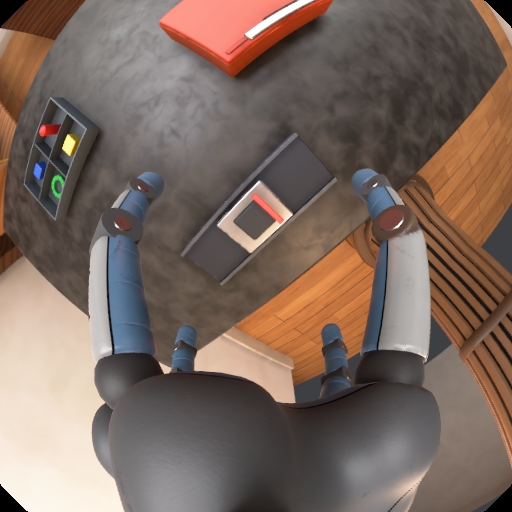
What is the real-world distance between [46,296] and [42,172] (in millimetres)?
888

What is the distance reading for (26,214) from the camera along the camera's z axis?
0.280 metres

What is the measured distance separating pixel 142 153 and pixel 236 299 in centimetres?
31.2

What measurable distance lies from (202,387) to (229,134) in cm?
29.6

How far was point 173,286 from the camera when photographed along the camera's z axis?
0.382 m

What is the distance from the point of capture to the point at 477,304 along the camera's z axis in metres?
0.405

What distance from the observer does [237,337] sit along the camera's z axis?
1.596 m

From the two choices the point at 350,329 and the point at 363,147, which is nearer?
the point at 363,147

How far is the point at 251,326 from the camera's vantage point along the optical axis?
1.656 metres

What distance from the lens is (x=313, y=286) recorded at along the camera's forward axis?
1.453m

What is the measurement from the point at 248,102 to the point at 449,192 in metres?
1.761

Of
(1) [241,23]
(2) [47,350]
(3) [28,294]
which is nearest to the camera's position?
(1) [241,23]

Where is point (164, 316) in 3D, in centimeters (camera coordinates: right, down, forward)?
(-20.9, 13.8, 42.6)

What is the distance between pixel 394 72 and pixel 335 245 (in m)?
0.332

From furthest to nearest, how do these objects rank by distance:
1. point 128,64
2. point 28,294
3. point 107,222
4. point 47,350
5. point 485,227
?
point 485,227 > point 28,294 > point 47,350 > point 128,64 > point 107,222

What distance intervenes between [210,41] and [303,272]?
38.6cm

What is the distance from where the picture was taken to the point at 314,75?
0.205 meters

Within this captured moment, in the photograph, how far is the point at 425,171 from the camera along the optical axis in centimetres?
100.4

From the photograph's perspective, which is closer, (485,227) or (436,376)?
(485,227)

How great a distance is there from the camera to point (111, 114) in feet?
0.712

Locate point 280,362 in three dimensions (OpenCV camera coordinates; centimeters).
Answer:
(23.0, 100.1, 175.9)

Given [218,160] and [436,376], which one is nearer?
[218,160]

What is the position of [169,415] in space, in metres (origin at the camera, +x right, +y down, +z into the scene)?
(-0.013, 0.024, 0.023)
